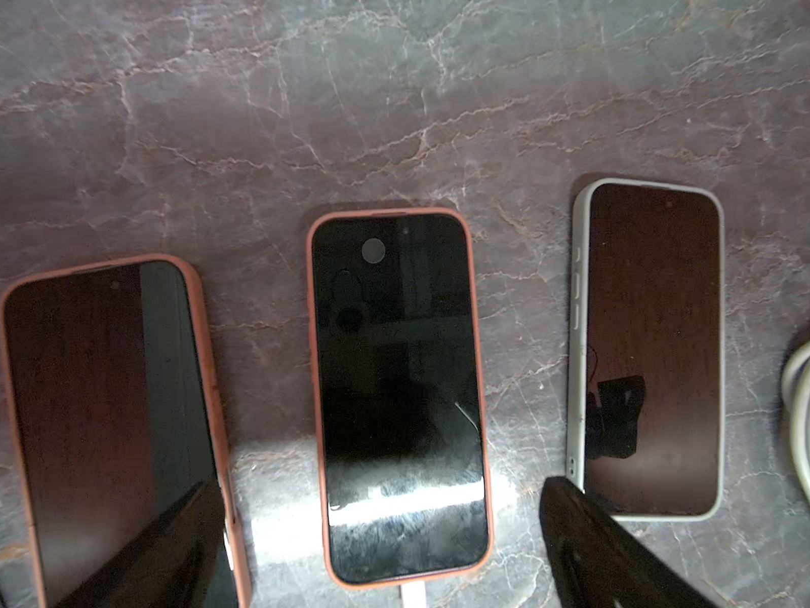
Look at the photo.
Quick check: the phone at x=397, y=372 wider than 6 inches? no
